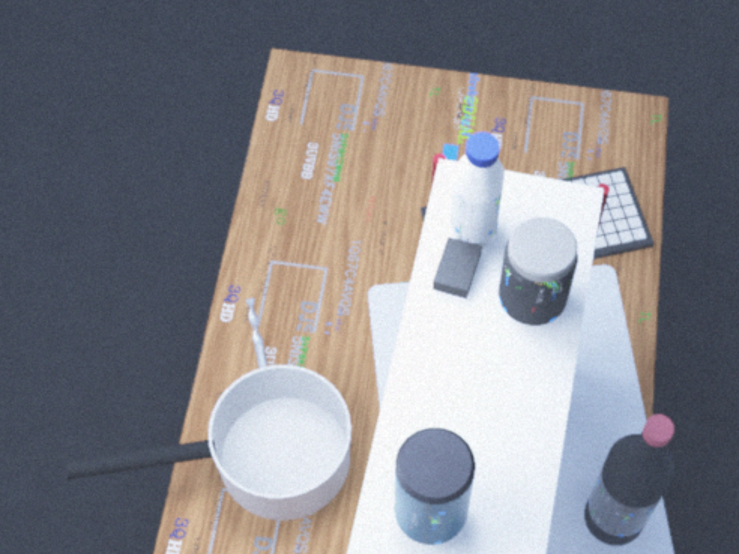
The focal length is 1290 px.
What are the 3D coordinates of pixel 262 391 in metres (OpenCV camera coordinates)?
(-0.136, 0.145, 1.649)

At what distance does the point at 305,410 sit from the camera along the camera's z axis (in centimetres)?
167.3

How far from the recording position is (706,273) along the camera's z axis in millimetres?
2472

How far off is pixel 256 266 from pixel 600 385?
0.492 meters

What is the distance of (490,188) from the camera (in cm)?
118.1

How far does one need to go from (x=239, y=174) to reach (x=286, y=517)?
1119 mm

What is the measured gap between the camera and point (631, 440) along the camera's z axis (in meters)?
1.413

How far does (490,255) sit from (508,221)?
4.4 cm

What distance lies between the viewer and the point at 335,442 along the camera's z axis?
1652 mm

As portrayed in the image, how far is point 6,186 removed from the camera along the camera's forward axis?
8.460 feet

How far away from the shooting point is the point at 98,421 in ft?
7.691

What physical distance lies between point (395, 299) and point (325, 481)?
1.029 feet

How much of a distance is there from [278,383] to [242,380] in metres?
0.060

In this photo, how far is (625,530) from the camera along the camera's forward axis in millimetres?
1531

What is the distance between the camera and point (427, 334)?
1.234 meters

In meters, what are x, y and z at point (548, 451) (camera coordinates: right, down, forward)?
(0.164, 0.159, 1.177)

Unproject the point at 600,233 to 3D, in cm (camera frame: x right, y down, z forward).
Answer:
(31.8, -6.0, 177.6)
